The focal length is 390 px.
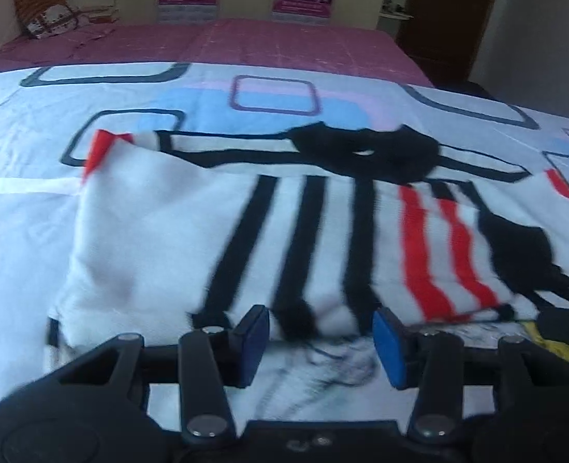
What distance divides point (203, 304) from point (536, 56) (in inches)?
125.84

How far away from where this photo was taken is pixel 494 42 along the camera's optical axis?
9.166ft

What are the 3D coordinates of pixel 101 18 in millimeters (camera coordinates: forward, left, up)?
(1863, 1125, 1242)

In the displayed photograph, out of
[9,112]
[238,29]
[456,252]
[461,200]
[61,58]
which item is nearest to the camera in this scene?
[456,252]

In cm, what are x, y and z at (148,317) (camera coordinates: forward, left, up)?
(18.9, 7.1, -4.4)

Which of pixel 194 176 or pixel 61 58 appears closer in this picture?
pixel 194 176

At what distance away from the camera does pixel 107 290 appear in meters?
0.20

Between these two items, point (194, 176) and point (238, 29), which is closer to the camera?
point (194, 176)

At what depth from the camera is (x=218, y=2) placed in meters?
2.11

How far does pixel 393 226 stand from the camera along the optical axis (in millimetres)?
259

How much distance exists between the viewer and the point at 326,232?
24.7 cm

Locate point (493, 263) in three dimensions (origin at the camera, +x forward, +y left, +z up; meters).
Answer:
(0.250, -0.151, -0.024)

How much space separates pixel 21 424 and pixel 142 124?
35.0cm

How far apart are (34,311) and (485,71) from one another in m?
3.72

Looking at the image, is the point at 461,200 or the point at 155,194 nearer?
the point at 155,194

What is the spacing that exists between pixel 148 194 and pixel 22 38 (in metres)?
1.74

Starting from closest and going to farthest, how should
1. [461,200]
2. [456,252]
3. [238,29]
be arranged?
[456,252] → [461,200] → [238,29]

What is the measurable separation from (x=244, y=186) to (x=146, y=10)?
95.18 inches

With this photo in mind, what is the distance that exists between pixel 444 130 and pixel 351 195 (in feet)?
0.80

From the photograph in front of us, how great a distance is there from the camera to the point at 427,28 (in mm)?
2751

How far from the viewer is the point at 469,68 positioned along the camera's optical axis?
10.002 feet

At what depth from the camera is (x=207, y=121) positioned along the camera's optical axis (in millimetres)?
379

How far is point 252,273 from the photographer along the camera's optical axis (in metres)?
0.22
